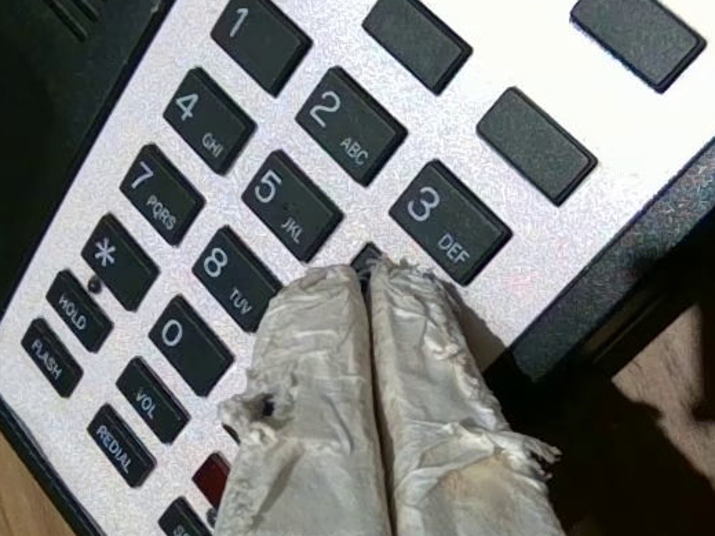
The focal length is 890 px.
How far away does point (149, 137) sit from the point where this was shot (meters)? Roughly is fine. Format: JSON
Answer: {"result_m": 0.15}
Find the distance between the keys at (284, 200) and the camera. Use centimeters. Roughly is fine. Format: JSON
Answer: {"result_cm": 13}
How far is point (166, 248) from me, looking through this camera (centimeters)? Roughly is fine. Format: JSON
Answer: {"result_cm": 15}
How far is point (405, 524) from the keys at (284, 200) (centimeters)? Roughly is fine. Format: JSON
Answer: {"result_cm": 6}
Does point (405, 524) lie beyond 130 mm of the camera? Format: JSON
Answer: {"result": false}
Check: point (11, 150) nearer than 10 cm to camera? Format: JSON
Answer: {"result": false}
